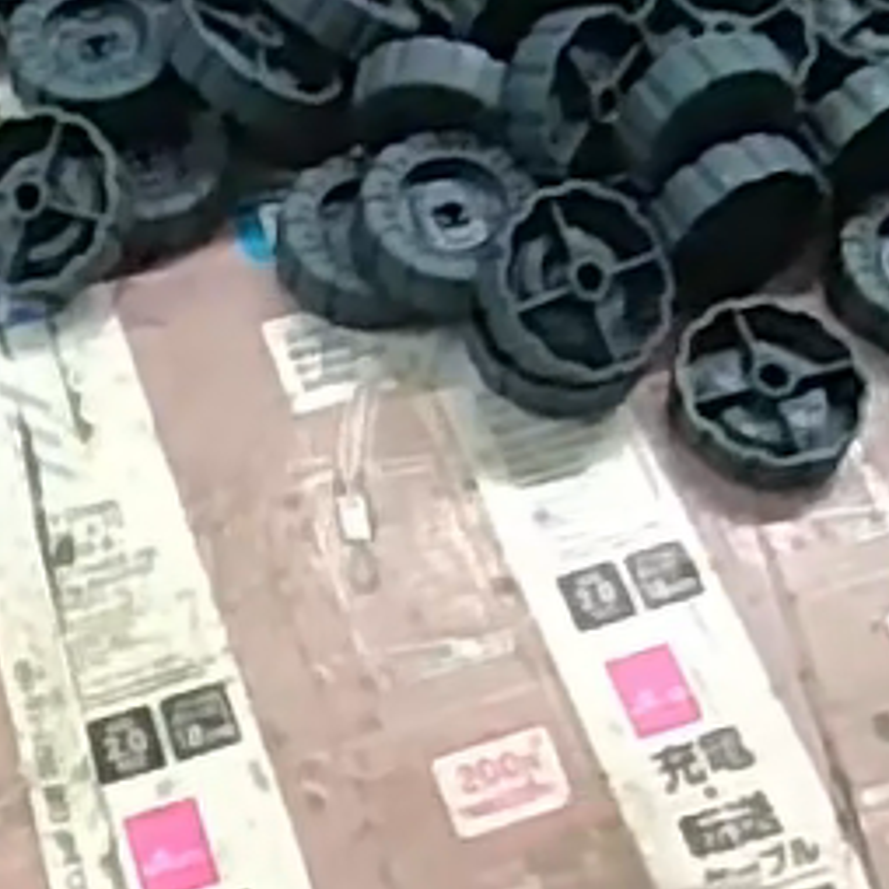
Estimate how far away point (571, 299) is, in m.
0.388
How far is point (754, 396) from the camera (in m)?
0.400
